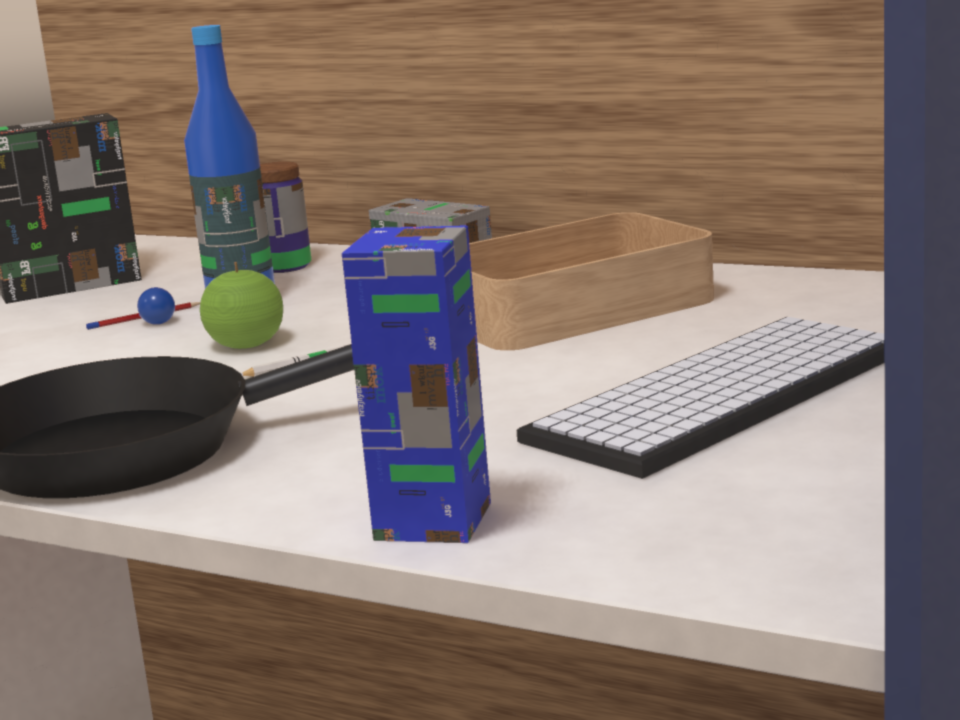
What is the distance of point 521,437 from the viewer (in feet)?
3.977

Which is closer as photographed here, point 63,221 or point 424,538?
point 424,538

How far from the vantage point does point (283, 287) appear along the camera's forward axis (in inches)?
69.02

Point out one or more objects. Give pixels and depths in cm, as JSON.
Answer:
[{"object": "pan", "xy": [129, 416], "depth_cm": 134.7}, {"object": "pencil", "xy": [133, 316], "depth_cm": 166.5}]

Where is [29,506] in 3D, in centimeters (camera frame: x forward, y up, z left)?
(117.5, -11.2, 34.3)

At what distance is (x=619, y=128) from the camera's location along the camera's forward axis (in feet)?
5.601

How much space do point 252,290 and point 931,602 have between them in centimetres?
81.8

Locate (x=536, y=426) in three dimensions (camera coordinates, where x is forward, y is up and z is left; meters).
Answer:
(1.210, -0.052, -0.044)

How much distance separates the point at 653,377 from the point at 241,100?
857 mm

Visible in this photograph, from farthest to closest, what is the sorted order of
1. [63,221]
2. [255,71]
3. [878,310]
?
[255,71]
[63,221]
[878,310]

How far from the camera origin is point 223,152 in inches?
63.30

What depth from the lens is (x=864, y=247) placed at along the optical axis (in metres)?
1.616

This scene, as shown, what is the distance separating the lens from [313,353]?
146.5cm

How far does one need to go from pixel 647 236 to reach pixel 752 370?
389mm

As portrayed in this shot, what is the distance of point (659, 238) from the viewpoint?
64.22 inches

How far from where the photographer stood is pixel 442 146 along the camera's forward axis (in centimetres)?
182.2

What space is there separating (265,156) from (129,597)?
146.6 centimetres
